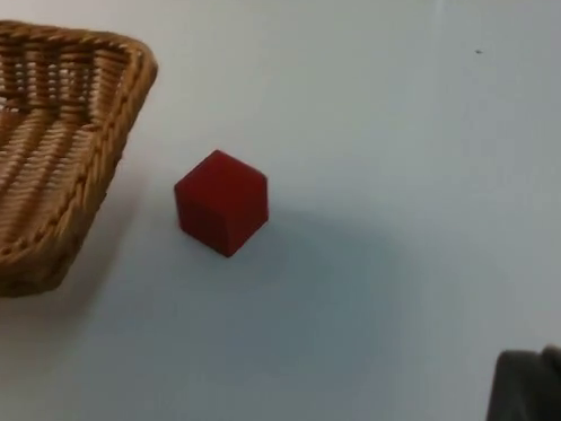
> The point at 527,203 is how far from the camera?
In camera coordinates, the point at 527,203 has a depth of 54.8 cm.
> what depth is the point at 322,226 at
The camera sees the point at 322,226 at a depth of 53.6 cm.
> am i right that the point at 408,27 is further from camera than the red cube at 220,202
Reply YES or NO.
YES
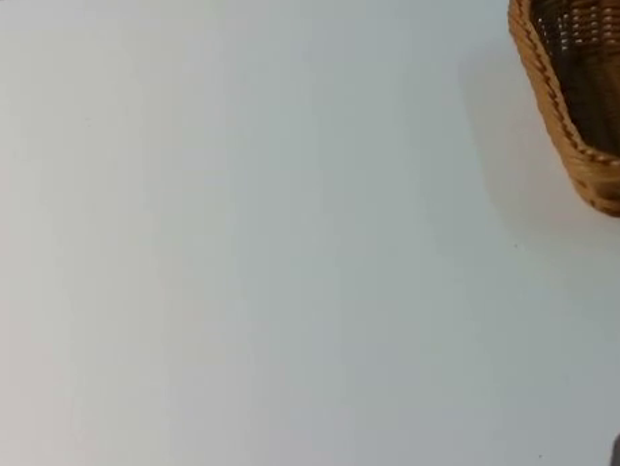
> The basket at 539,61 is how far from the camera?
In camera coordinates, the basket at 539,61 has a depth of 52.6 cm.
> what depth is the point at 174,451 at
The camera sees the point at 174,451 at a depth of 43.4 cm.
> am i right that the point at 227,287 is further from camera than the point at 265,53
Reply YES or NO.
NO
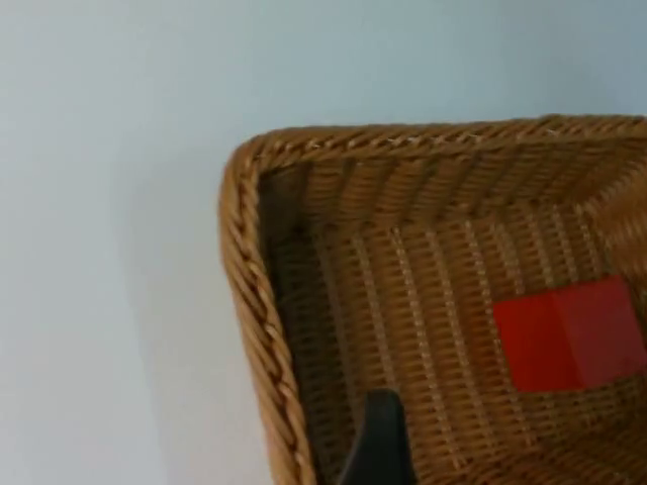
> The point at 120,204 is how far from the camera?
In camera coordinates, the point at 120,204 has a depth of 28.7 cm.
> what depth is the cube at 571,333 at
The camera sees the cube at 571,333 at a depth of 31.1 cm.
> am i right that the point at 253,155 is further from camera than the point at 554,92
Reply YES or NO.
NO
